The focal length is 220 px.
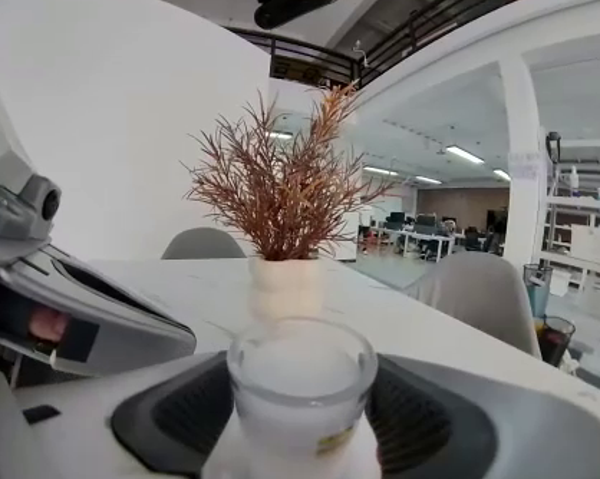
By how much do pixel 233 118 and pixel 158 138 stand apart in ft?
1.595

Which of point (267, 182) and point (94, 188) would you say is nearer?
point (267, 182)

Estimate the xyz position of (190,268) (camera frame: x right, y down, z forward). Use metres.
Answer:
(-0.242, 0.063, 0.442)

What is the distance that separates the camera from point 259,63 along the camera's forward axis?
1.322 m

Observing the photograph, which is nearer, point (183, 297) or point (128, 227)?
point (183, 297)

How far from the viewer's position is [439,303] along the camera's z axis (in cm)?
59.8

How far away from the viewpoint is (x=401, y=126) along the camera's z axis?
12.352 feet

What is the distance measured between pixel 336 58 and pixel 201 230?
4080 mm

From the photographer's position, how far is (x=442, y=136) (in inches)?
150.07

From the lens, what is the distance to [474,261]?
0.537 metres

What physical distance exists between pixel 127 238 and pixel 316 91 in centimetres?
339.4

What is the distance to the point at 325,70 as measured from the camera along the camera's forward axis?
332.6 cm

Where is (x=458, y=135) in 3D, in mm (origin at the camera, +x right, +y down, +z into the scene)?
(3111, -2072, 3564)

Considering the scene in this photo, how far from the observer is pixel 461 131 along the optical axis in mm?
3372

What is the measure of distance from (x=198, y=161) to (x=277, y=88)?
8.519 feet

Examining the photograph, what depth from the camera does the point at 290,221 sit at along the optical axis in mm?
235

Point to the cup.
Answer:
(302, 406)

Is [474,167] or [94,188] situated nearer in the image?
[94,188]
